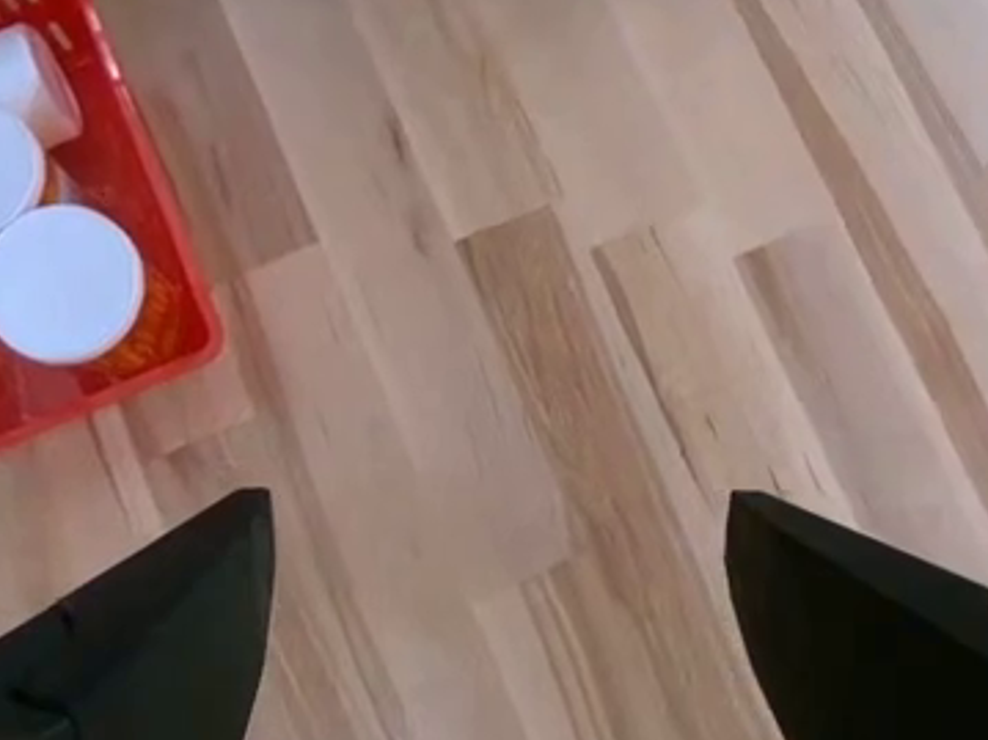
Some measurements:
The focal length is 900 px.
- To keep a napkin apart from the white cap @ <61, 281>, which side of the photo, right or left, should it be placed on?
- right
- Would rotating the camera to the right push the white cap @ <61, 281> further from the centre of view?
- yes
